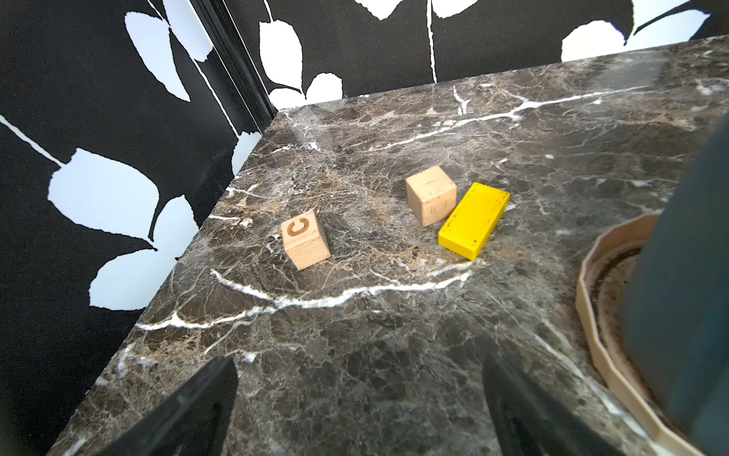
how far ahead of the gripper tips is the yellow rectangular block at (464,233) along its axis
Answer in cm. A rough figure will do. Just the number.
10
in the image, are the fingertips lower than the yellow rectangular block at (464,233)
yes
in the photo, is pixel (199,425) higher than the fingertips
no
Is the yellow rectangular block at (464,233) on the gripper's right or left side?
right
